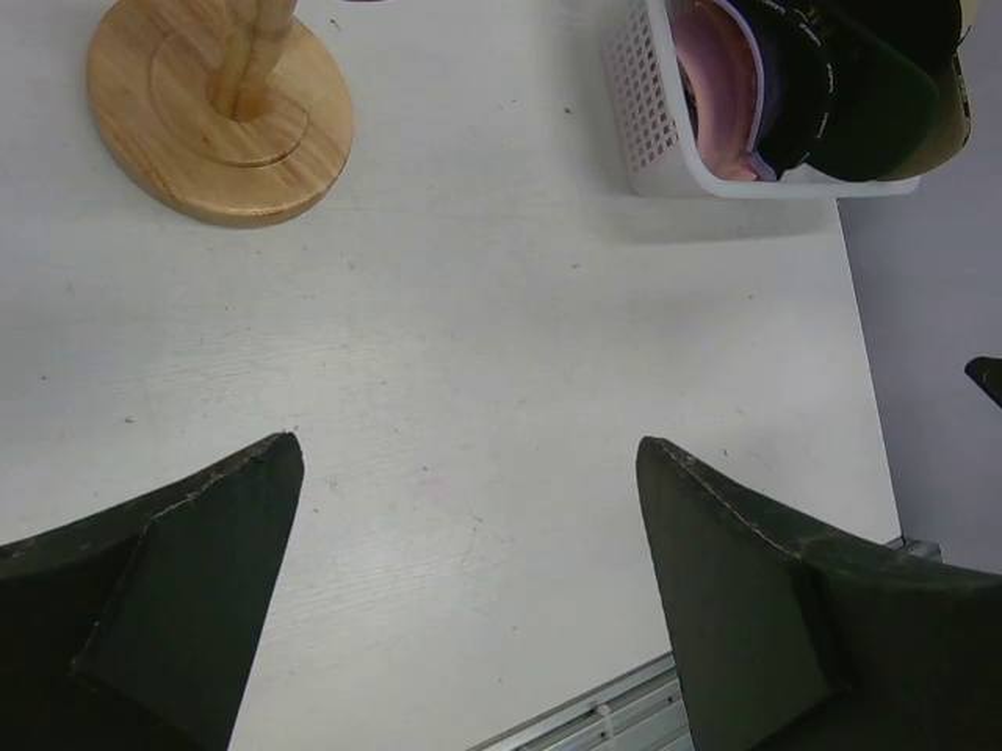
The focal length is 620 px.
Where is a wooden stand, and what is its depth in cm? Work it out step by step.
Pixel: (221, 102)
Opposite edges: (94, 113), (351, 113)
Span in pixels = 351 - 94 = 257 px
True span: about 15.2 cm
Depth = focal length * true span / span in pixels = 620 * 15.2 / 257 = 36.7 cm
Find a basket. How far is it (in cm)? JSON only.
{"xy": [666, 168], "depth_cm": 51.2}
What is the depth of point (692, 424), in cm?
57.5
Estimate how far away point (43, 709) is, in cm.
6.8
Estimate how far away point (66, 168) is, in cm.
35.2
